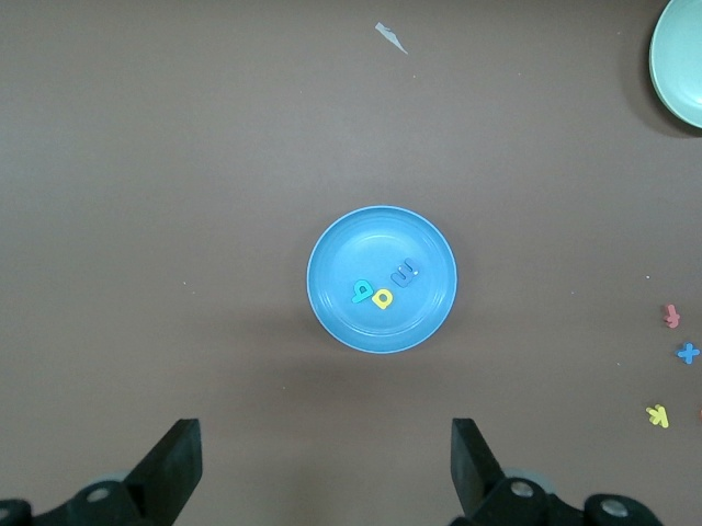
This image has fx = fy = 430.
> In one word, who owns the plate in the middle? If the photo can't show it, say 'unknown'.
Unknown
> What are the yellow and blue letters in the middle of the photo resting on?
On the blue plate
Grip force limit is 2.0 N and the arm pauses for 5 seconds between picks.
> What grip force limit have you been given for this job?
2.0 N
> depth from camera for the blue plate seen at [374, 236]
57.1 centimetres
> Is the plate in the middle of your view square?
No, the plate in the middle is round.
